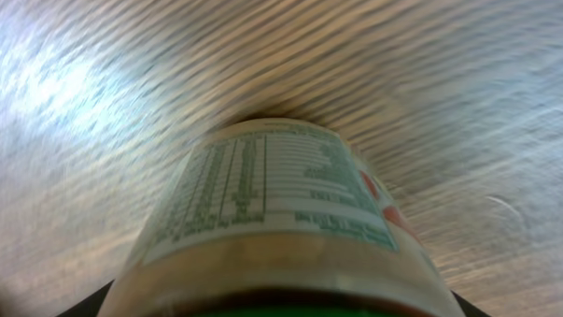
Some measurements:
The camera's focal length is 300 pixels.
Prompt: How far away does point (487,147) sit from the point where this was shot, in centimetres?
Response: 9.3cm

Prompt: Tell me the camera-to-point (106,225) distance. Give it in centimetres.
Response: 10.8cm

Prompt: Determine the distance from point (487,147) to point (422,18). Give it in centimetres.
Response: 4.5cm

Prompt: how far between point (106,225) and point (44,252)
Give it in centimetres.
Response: 3.2cm

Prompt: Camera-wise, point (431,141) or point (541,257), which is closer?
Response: Point (431,141)

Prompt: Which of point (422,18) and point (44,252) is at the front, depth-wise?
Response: Point (422,18)

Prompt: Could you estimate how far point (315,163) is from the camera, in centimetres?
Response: 7.0cm

